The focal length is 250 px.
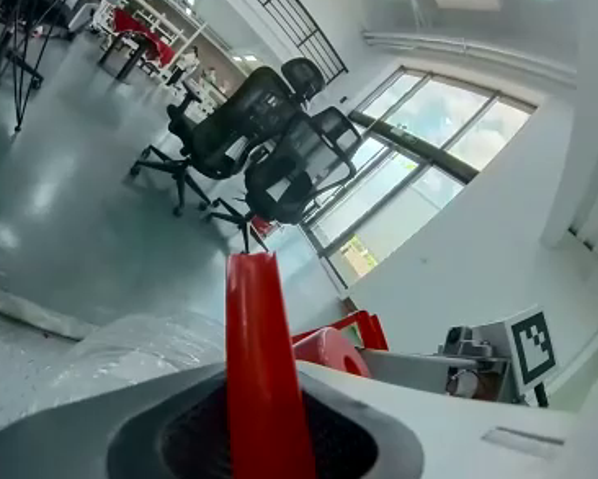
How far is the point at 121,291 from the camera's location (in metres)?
0.70

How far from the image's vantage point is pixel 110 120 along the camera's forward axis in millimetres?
1416

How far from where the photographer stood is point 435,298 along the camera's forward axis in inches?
107.67

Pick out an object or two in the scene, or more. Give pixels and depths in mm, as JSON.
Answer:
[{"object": "red handle", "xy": [267, 435], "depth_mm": 68}]

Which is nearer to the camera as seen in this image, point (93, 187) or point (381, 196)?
point (93, 187)

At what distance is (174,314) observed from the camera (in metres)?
0.83

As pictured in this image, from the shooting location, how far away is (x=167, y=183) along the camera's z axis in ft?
5.00

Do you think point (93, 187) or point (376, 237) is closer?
point (93, 187)

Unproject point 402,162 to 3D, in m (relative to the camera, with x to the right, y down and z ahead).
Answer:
(1.885, -1.365, 4.266)

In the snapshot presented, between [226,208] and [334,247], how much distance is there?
2.58 meters

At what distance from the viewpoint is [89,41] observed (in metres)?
2.32

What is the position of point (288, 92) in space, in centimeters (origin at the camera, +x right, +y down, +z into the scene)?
(-3.9, -79.5, 121.9)

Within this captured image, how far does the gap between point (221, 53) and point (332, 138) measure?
6522 millimetres

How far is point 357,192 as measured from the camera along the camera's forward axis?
179.76 inches

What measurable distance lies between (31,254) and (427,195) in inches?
171.72

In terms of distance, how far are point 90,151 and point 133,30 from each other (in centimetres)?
212.4

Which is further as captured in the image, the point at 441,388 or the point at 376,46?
the point at 376,46

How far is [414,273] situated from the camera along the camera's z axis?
9.885 ft
